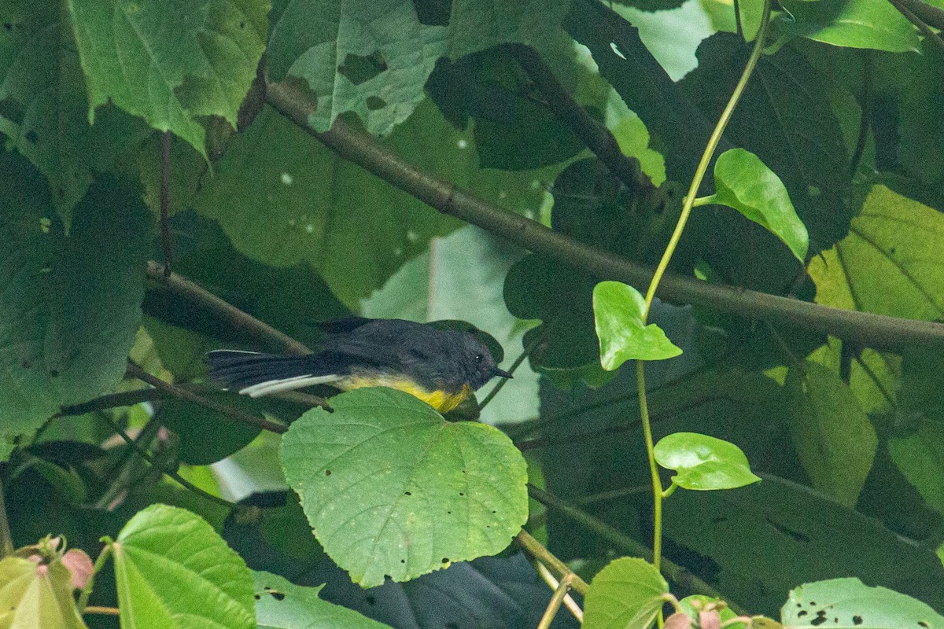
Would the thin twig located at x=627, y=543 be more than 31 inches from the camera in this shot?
no

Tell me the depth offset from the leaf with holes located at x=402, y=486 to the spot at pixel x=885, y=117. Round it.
6 inches

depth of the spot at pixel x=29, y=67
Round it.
19 inches

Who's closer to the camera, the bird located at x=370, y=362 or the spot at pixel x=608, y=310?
the spot at pixel x=608, y=310

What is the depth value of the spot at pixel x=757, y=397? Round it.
24 inches

